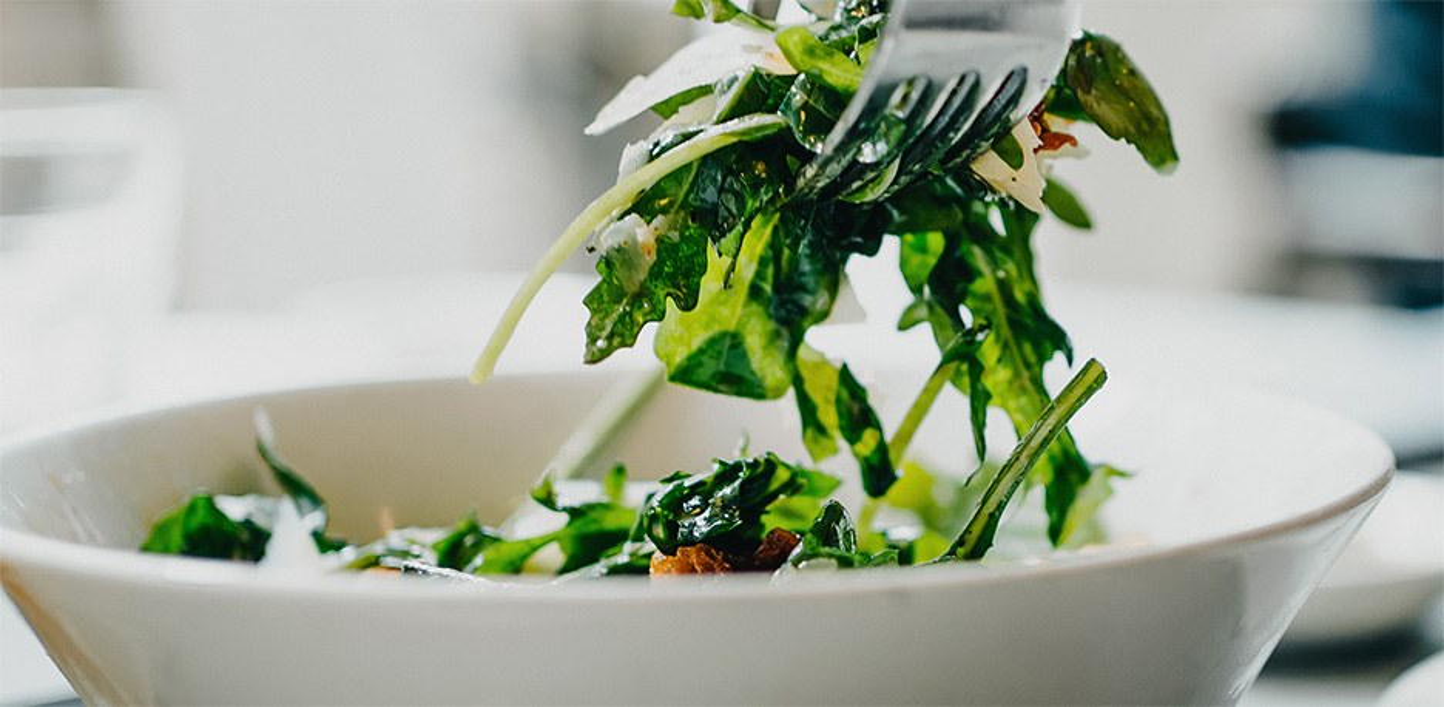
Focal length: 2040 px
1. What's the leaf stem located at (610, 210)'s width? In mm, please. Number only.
3
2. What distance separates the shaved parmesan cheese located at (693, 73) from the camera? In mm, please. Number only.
339
